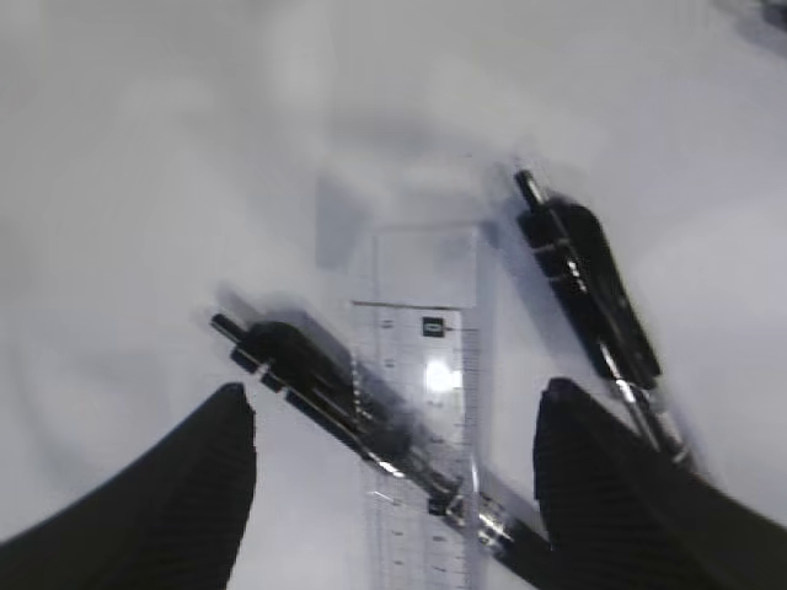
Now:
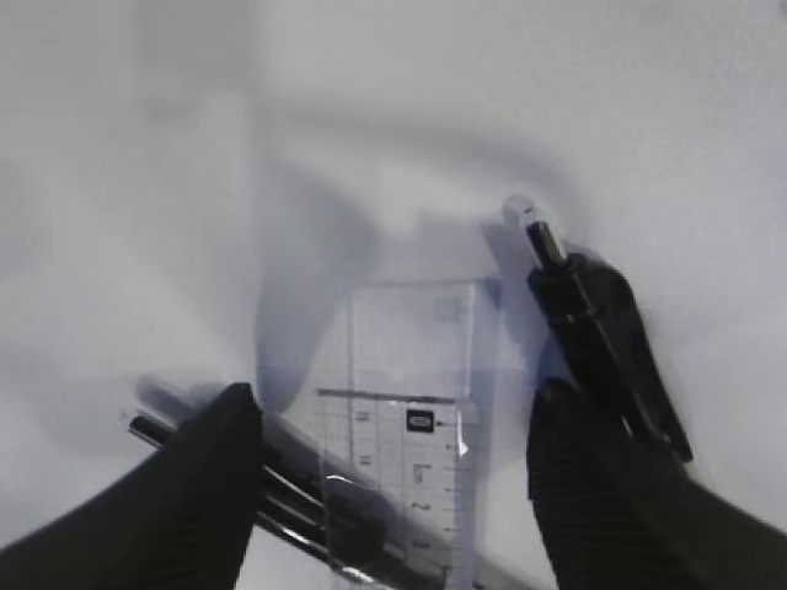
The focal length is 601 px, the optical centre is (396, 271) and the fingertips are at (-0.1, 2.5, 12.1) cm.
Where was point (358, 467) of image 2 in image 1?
[383, 368]
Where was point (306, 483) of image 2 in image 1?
[342, 382]
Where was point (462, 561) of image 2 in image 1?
[473, 458]
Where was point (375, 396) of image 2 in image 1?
[396, 306]
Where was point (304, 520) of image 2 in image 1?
[339, 411]
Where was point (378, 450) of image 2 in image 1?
[399, 353]
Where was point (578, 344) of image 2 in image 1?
[557, 268]
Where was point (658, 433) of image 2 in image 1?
[630, 351]
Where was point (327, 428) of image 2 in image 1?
[359, 334]
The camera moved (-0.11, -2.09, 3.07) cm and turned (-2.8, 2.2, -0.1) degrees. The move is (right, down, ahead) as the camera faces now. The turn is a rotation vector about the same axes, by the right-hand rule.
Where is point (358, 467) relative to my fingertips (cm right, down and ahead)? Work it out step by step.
In image 1: (383, 368)
Lens distortion: small
Corrected for the turn = (383, 368) rotated by (2.8, -2.2, 0.1) degrees = (360, 338)
Shift in y = 338 - 467 = -129 px
Pixels from centre = 338 - 271 = 67 px
Depth = (focal length * move down - pixels from centre * move ahead) / shift = (601 * (-2.09) - 67 * 3.07) / (-129) = (-1256.09 - 205.69) / (-129) = -1461.78 / (-129) = 11.3 cm
Right of the camera = (x - centre x) * depth / focal length = (358 - 396) * 11.3 / 601 = -0.7 cm
Down from the camera = (y - centre y) * depth / focal length = (467 - 271) * 11.3 / 601 = 3.7 cm
From the fingertips = (right, down, depth) - fingertips = (-0.7, 3.7, 11.3) - (-0.1, 2.5, 12.1) = (-0.6, 1.2, -0.8) cm
Between the fingers? yes
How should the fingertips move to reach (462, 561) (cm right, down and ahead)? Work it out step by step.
In image 1: (473, 458)
Lens distortion: small
Corrected for the turn = (473, 458) rotated by (2.8, -2.2, 0.1) degrees = (448, 426)
Shift in y = 426 - 561 = -135 px
Pixels from centre = 426 - 271 = 155 px
Depth = (focal length * move down - pixels from centre * move ahead) / shift = (601 * (-2.09) - 155 * 3.07) / (-135) = (-1256.09 - 475.85) / (-135) = -1731.94 / (-135) = 12.8 cm
Right of the camera = (x - centre x) * depth / focal length = (462 - 396) * 12.8 / 601 = 1.4 cm
Down from the camera = (y - centre y) * depth / focal length = (561 - 271) * 12.8 / 601 = 6.2 cm
From the fingertips = (right, down, depth) - fingertips = (1.4, 6.2, 12.8) - (-0.1, 2.5, 12.1) = (1.5, 3.7, 0.7) cm
Between the fingers? no
